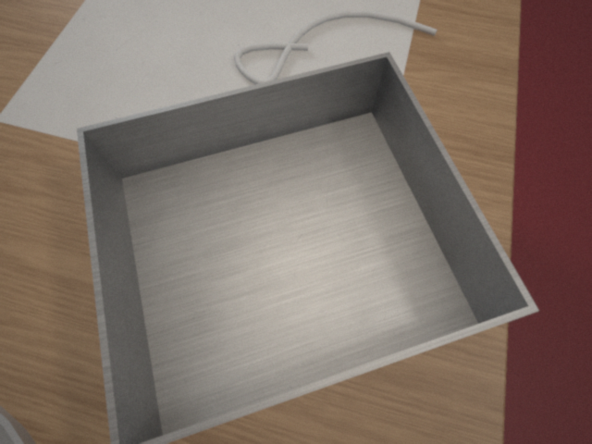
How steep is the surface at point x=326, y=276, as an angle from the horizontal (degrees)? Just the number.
0
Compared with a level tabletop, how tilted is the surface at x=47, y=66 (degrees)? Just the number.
0
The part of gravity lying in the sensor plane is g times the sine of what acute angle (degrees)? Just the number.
24
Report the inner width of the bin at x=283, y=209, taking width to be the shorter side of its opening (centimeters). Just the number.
19
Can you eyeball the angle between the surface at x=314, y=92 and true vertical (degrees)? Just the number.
0
